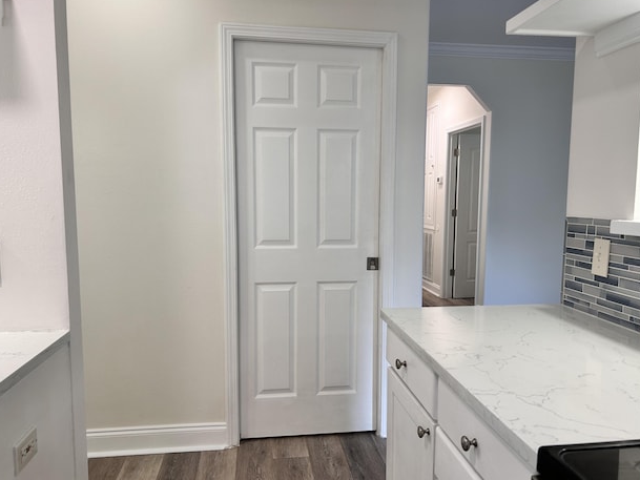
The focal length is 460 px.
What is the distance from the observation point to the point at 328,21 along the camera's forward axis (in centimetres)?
224

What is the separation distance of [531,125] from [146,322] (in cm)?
366

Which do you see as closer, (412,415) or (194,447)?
(412,415)

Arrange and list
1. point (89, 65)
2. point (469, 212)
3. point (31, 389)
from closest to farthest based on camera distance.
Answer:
point (31, 389) < point (89, 65) < point (469, 212)

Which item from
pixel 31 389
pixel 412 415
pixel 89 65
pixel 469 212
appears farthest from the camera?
pixel 469 212

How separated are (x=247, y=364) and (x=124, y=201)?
103cm

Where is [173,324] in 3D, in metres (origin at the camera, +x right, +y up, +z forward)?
(-0.73, -0.42, 2.29)

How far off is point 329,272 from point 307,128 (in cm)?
75

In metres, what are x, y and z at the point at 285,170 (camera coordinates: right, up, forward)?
(-0.17, 0.35, 2.32)

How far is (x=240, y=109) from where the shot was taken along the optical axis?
226 centimetres

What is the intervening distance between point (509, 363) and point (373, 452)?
1474 millimetres

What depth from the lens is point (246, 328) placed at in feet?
7.79

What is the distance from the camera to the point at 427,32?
7.60ft

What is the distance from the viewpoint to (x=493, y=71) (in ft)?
13.4

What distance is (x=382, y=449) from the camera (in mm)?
2340

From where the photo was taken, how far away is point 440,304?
5562 mm

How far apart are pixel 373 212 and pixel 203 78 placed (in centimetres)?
106

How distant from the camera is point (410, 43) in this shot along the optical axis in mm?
2304

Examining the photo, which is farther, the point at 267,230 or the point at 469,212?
the point at 469,212

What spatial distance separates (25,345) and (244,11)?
1745mm

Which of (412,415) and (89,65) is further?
(89,65)

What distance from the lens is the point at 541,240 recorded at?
432 cm

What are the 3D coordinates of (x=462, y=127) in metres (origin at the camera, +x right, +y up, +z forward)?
(1.57, 1.23, 5.02)
